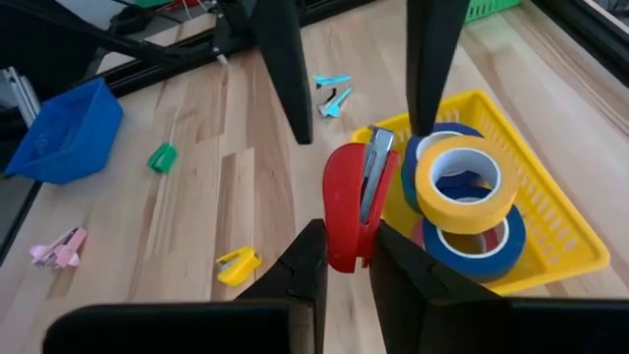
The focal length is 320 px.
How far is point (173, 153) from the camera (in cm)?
41.7
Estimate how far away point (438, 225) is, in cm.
20.3
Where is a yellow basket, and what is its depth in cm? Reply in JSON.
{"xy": [566, 252], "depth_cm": 19.4}
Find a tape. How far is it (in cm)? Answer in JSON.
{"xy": [466, 152], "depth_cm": 21.0}
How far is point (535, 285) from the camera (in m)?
0.172
